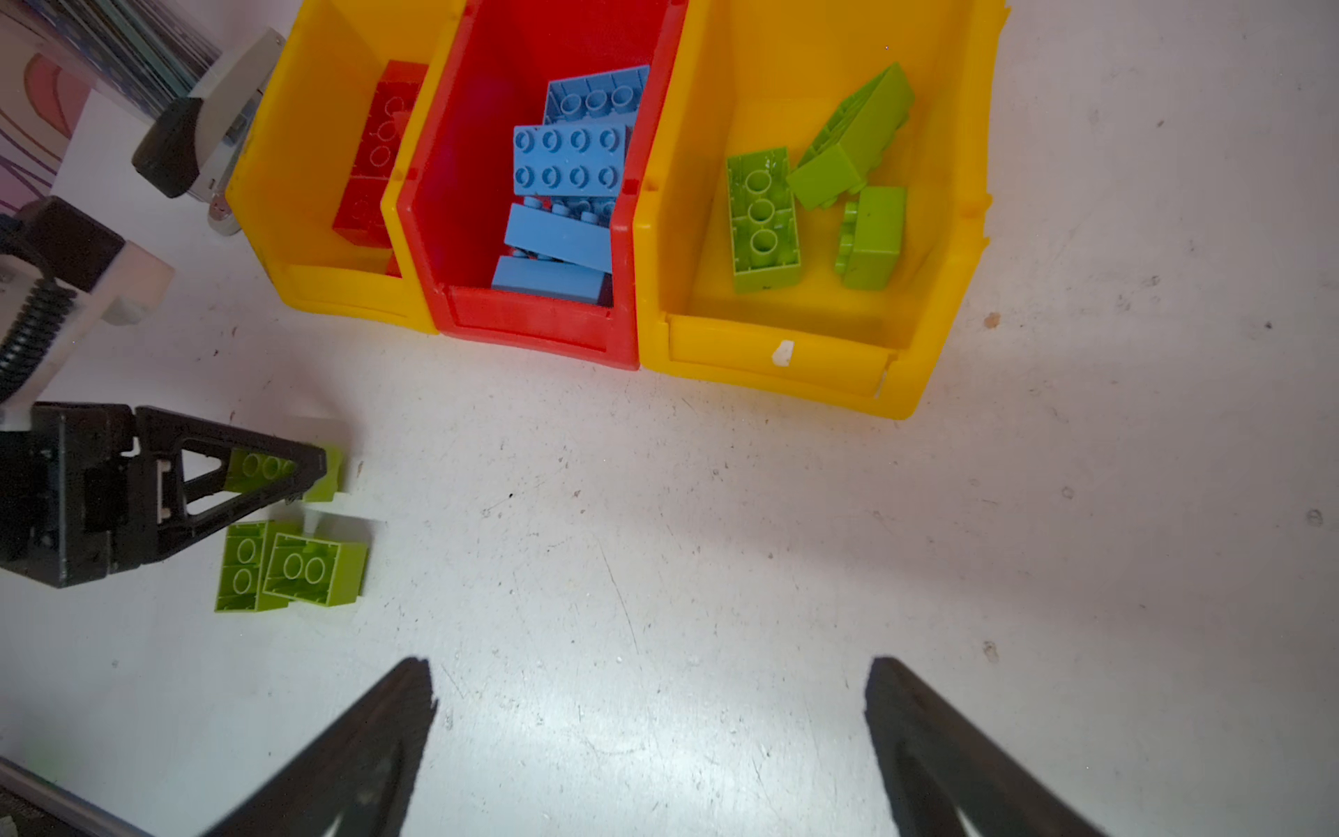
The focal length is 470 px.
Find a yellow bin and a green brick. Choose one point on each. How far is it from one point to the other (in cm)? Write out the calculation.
Yellow bin: pixel (774, 59), depth ≈ 24.3 cm
Green brick: pixel (764, 236), depth ≈ 23.2 cm
Difference in the image plane ≈ 9.1 cm
Depth difference = 24.3 − 23.2 = 1.1 cm
Straight-line distance = √(difference in the image plane² + depth difference²) = √(9.1² + 1.1²) = 9.2 cm
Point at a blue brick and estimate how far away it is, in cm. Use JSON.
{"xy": [565, 158], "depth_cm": 24.4}
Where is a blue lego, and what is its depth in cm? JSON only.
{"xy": [560, 236], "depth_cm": 23.3}
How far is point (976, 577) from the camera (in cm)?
20.0
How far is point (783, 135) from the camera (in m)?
0.262
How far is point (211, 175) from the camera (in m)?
0.356
